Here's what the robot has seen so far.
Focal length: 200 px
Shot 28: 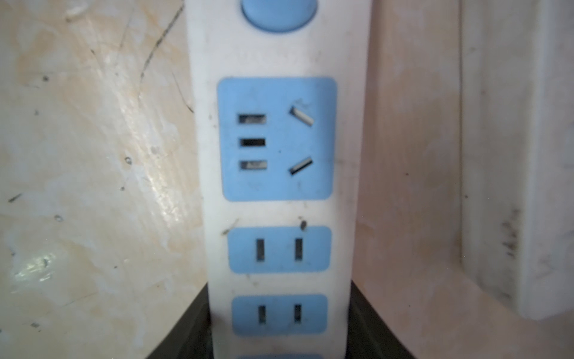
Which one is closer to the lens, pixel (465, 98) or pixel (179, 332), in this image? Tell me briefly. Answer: It's pixel (179, 332).
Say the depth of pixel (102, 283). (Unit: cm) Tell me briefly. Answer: Depth: 9.2 centimetres.
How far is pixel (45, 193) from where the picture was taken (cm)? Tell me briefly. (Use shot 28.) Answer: I'd say 8.2 centimetres.
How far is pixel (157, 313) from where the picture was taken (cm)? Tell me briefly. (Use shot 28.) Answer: It's about 9.8 centimetres away.
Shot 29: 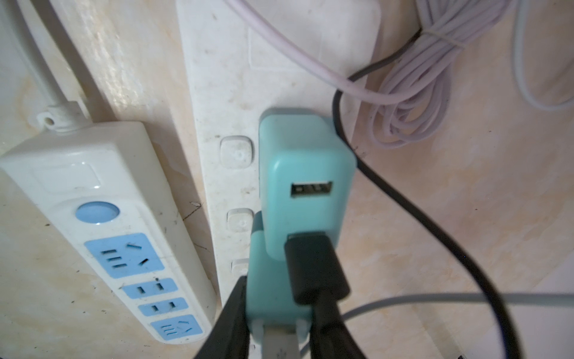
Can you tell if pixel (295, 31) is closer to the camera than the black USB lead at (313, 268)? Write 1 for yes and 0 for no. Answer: 0
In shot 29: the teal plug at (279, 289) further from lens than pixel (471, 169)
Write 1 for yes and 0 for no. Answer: 0
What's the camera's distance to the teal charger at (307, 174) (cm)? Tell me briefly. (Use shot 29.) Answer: That's 5.5 centimetres.
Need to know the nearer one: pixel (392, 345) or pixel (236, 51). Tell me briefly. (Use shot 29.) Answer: Pretty sure it's pixel (236, 51).
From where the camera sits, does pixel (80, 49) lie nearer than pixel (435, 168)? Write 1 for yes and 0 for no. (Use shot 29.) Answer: 1
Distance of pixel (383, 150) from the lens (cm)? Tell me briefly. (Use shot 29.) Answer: The camera is 14.7 centimetres from pixel (383, 150).
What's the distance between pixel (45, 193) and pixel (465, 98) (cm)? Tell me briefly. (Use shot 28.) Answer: They're about 18.9 centimetres apart.
